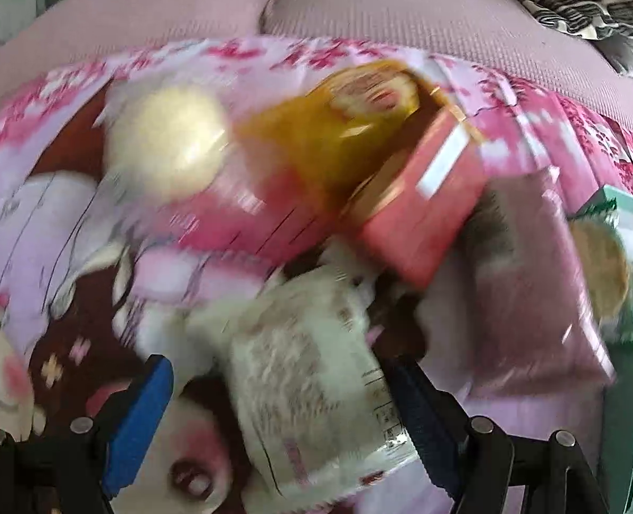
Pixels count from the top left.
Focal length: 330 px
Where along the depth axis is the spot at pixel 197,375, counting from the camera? 11.6 centimeters.
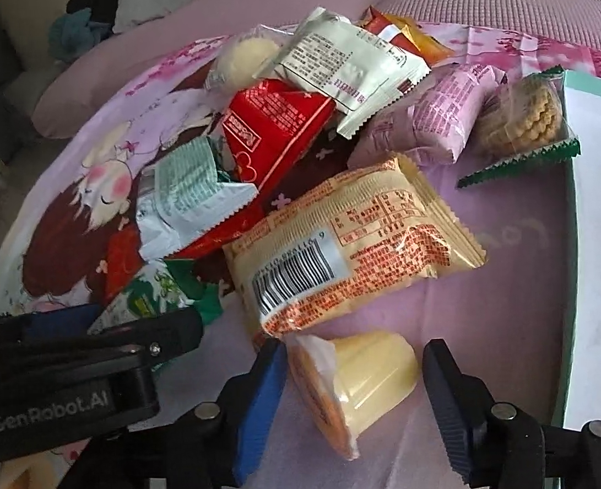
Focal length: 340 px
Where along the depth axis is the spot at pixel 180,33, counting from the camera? 60.0 centimeters.
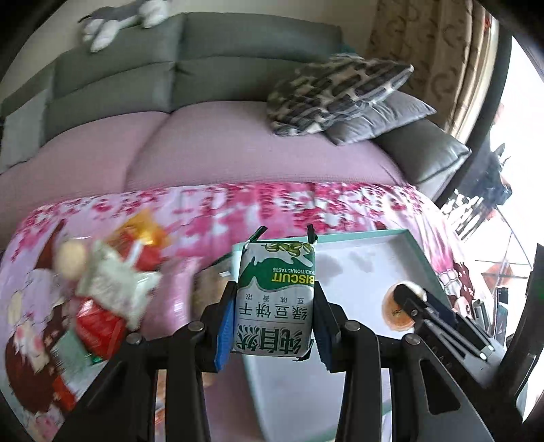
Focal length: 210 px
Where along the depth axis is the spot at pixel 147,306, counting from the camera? 17.7 centimeters.
